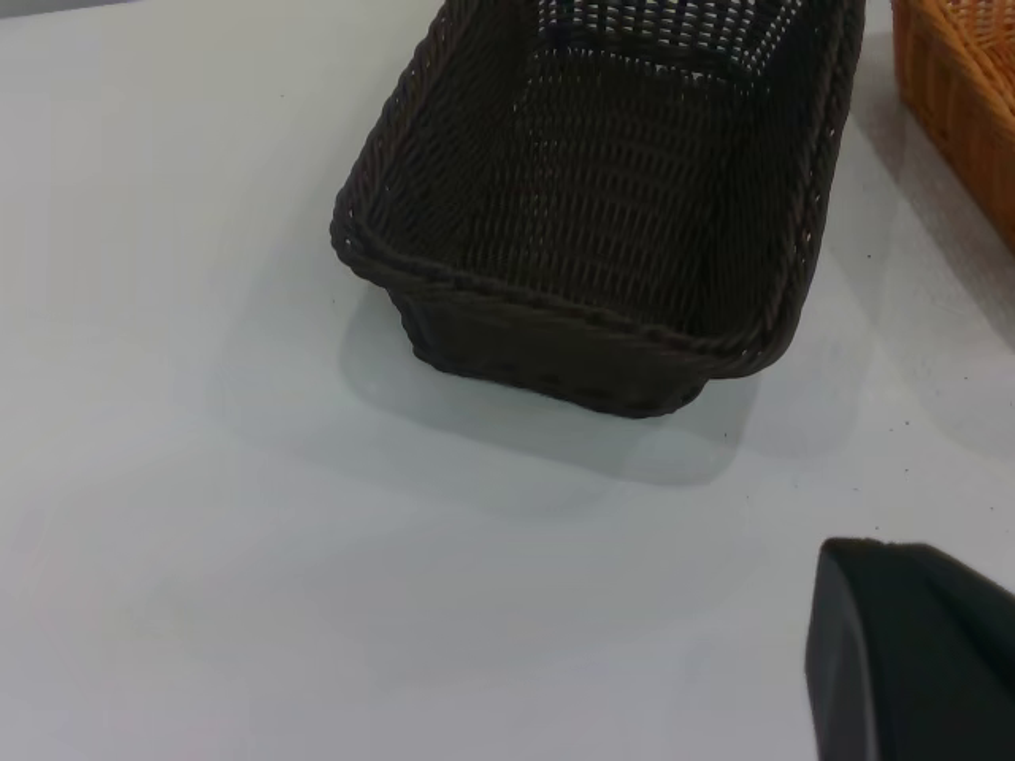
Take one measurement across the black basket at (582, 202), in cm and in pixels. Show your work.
Physical size ≈ 20.1 cm
Opposite edges: (374, 131), (823, 225)
Size in the image = √((823 - 374)² + (225 - 131)²) = 459 px
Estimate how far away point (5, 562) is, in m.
0.42
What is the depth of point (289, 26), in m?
0.63
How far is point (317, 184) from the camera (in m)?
0.56
